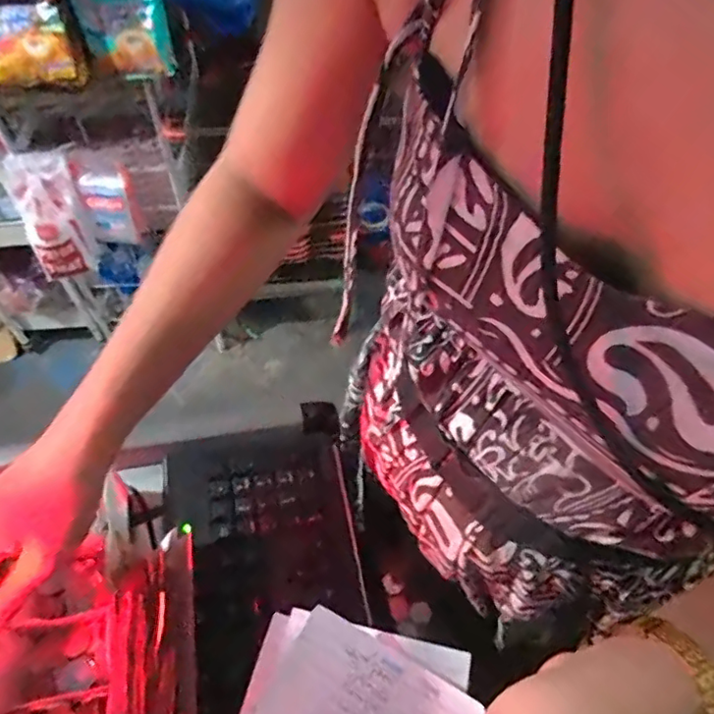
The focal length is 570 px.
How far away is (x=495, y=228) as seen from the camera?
0.817ft

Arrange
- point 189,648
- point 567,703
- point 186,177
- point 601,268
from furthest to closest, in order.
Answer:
point 186,177, point 189,648, point 567,703, point 601,268

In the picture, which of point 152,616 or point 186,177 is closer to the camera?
point 152,616

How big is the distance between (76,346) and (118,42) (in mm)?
1100

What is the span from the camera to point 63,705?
0.386m

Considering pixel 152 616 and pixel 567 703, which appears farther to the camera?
pixel 152 616

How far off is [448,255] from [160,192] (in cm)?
120.5

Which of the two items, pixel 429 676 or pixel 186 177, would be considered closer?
pixel 429 676

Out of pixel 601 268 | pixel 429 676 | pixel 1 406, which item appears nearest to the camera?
pixel 601 268

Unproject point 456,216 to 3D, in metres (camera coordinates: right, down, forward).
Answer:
(0.043, -0.062, 0.257)

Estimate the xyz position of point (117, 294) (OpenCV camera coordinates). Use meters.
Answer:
(-0.693, -0.182, 1.615)

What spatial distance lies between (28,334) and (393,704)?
176.4 cm

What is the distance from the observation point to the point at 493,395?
343mm

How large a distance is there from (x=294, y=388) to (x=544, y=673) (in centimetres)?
145.4

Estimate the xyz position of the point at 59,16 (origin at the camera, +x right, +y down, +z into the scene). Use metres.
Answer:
(-0.450, -0.515, 0.848)

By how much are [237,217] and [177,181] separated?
0.953m

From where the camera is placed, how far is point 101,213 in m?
1.221

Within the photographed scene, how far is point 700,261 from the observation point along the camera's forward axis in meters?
0.210

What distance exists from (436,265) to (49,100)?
3.384 feet

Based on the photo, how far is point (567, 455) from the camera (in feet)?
1.072

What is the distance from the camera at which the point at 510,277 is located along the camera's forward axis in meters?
0.256

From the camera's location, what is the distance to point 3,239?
53.65 inches

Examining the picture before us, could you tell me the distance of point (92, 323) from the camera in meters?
1.642
